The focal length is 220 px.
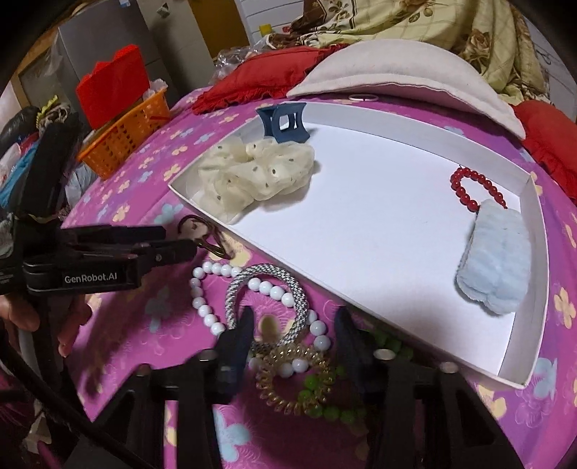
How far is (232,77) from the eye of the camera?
41.8 centimetres

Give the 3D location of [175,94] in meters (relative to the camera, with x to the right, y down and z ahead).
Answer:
(-0.750, -1.054, 1.015)

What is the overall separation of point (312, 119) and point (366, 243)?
0.705 ft

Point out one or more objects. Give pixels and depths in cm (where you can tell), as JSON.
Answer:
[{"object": "white tray", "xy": [533, 202]}, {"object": "gold coil tie", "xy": [288, 375]}, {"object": "pale blue fluffy clip", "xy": [496, 263]}, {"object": "white bead bracelet", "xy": [209, 310]}, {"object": "white pillow", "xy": [404, 79]}, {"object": "orange basket", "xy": [126, 133], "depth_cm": 38.9}]

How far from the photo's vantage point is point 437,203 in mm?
155

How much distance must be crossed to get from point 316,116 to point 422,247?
22.9 centimetres

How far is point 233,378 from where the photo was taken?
0.212 feet

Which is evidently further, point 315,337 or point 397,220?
point 397,220

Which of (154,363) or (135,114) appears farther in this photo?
(135,114)

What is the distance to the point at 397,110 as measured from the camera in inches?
10.41

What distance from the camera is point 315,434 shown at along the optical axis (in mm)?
95

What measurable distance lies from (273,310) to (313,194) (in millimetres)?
105

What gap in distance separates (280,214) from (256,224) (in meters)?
0.022

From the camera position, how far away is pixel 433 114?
24.6 cm

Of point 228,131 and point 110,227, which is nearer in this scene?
point 110,227

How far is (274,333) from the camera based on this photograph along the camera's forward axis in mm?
134

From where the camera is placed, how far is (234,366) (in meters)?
0.069

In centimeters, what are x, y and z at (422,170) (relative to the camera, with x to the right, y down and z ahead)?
(13.0, -8.5, 17.9)
